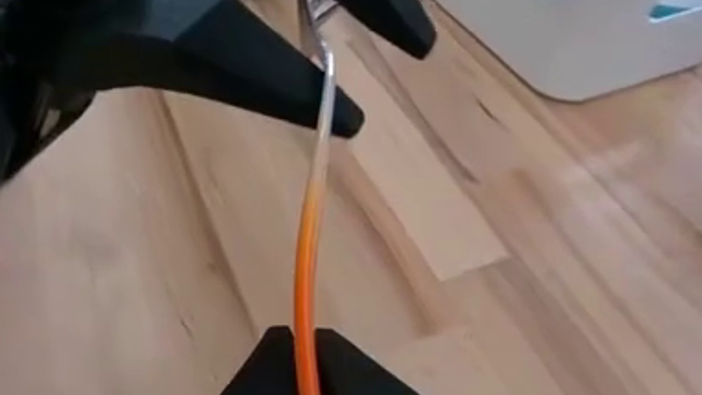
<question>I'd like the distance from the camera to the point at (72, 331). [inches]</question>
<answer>10.5 inches</answer>
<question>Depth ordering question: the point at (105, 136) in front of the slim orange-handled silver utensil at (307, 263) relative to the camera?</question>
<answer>no</answer>
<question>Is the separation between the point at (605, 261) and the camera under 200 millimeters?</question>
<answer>no</answer>
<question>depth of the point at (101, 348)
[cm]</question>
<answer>26.2 centimeters</answer>
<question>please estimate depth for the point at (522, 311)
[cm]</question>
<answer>29.2 centimeters</answer>
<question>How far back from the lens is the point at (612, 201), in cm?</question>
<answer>34.5 centimeters</answer>
